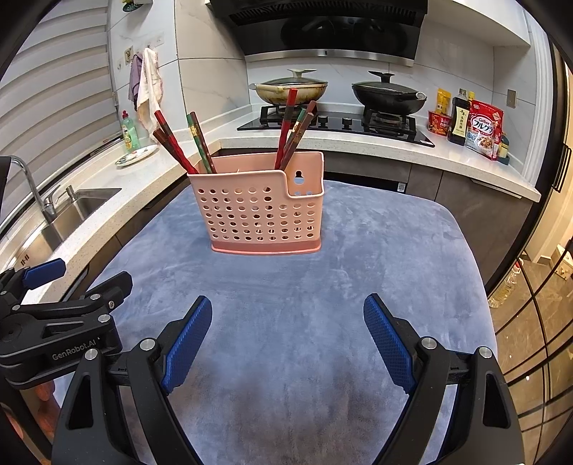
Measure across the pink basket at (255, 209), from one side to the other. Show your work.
True span ≈ 15.7 cm
Edges: (255, 154), (258, 254)
Apparent span = √((258 - 255)² + (254 - 154)²) = 100 px
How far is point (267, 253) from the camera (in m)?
0.355
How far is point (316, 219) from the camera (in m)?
0.319
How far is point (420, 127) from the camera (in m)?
0.878
